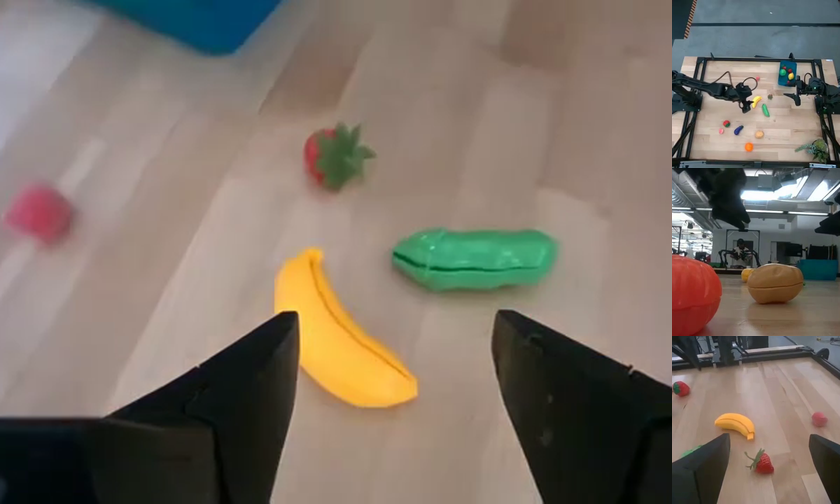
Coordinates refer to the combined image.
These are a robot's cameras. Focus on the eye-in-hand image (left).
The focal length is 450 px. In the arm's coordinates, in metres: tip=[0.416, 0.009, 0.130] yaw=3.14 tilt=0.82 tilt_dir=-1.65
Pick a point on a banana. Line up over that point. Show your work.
Banana: at (340, 334)
Where the gripper would land: (351, 406)
Gap right in the image: about -0.006 m
Gap up in the image: about 0.030 m
Image right, in the arm's axes = (cos(yaw), sin(yaw)) = (cos(3.14), sin(3.14)) = (-1.000, 0.002)
Image up, in the arm's axes = (-sin(yaw), cos(yaw)) = (-0.002, -1.000)
Move = gap right * image right + gap up * image up = -0.006 * (-1.000, 0.002) + 0.030 * (-0.002, -1.000) = (0.006, -0.030) m
Goal = tip + move = (0.416, 0.009) + (0.006, -0.030) = (0.422, -0.021) m
Distance to move = sqrt(0.006^2 + (-0.030)^2) = 0.031 m
Already lined up (within 0.02 m)? 0.031 >= 0.02, so no
